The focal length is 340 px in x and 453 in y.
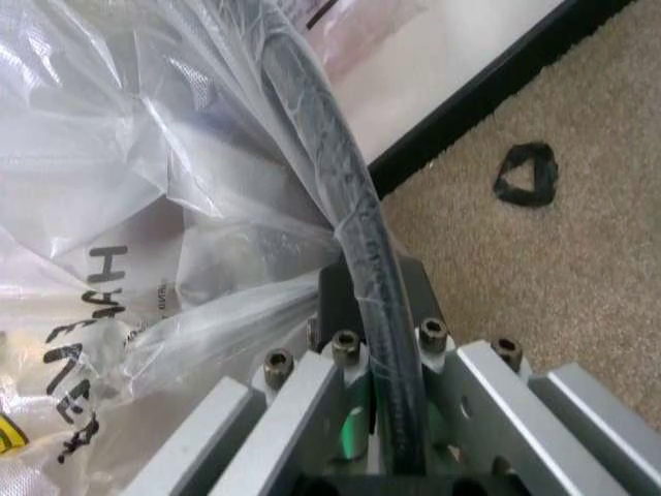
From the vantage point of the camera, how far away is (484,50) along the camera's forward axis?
371 millimetres

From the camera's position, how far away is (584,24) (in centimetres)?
36.6

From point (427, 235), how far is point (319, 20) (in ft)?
0.786

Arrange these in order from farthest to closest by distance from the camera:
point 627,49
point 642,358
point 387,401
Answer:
point 627,49 → point 642,358 → point 387,401

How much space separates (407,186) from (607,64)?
23.0cm

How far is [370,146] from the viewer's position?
422 mm

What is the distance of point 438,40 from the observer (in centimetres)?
35.7

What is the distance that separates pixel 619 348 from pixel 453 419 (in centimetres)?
28.4

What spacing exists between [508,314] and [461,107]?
0.192m

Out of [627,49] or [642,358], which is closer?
[642,358]

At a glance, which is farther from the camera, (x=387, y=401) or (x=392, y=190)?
(x=392, y=190)

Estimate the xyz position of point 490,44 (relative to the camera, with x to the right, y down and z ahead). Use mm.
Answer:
(180, -168, 368)

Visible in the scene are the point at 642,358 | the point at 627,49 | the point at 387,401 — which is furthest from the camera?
the point at 627,49

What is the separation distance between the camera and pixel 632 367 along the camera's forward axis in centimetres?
26.5

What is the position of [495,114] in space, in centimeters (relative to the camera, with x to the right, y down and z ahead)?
(20.6, -12.3, 40.8)

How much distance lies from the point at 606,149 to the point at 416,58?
200 mm

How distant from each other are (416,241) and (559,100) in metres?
0.193

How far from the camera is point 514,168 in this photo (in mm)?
375

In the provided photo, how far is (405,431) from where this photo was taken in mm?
84

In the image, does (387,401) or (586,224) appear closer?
(387,401)

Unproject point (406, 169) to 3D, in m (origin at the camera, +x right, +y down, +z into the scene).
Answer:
(0.105, -0.078, 0.446)

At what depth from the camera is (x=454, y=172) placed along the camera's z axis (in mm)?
417

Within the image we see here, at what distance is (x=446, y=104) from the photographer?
1.319ft
